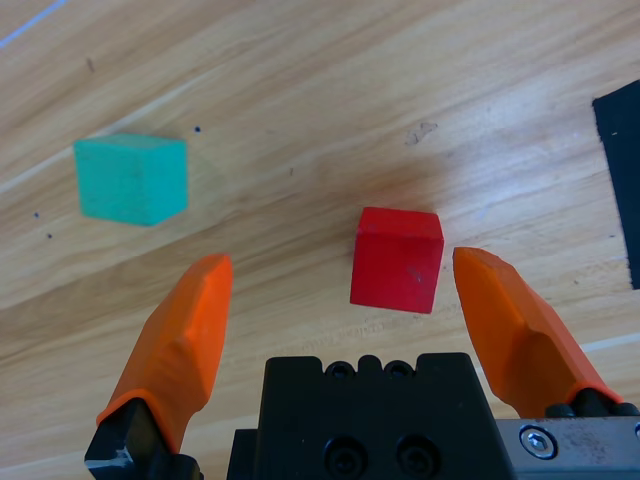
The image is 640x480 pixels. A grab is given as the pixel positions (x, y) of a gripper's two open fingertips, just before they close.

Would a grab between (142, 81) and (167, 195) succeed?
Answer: No

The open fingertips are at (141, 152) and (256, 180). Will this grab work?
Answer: No

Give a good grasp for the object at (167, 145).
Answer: [[155, 119], [175, 227]]

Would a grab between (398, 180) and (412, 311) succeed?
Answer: Yes

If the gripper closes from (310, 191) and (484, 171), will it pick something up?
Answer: No

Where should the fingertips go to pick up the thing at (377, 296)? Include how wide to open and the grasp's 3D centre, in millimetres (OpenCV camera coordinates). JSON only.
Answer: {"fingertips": [[338, 244], [454, 254]], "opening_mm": 62, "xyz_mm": [41, 3, 213]}

